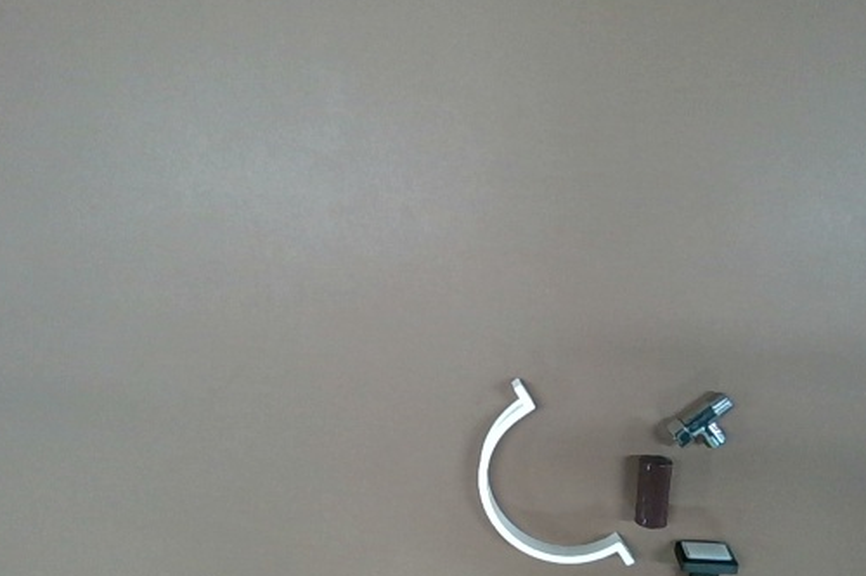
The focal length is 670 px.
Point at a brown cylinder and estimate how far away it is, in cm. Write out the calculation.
Pixel: (655, 469)
Edge pixels: (649, 526), (656, 456)
Span in the image = √((656 - 649)² + (526 - 456)²) = 70 px
Real span ≈ 6.5 cm
Depth = focal length × real span / span in the image = 670 × 6.5 / 70 = 62.2 cm
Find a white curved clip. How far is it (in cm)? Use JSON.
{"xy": [529, 545], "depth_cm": 61.8}
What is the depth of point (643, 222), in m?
0.58
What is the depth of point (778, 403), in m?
0.60
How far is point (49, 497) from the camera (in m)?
0.65
